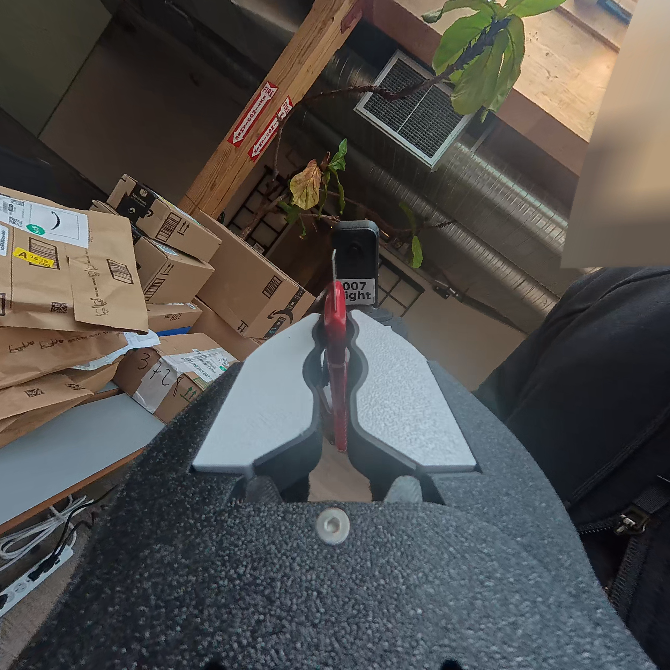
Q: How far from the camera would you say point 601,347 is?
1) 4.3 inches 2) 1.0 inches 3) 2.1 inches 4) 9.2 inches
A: 4
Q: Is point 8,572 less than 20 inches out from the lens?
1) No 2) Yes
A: 1
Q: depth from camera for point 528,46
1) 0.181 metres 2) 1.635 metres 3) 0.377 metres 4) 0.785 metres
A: 2
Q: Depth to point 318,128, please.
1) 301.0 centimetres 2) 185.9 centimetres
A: 1
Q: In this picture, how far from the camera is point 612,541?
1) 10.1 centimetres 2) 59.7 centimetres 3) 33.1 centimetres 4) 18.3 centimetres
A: 4
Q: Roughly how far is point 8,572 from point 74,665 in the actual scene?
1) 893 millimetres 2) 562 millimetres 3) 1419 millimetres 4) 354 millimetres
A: 3
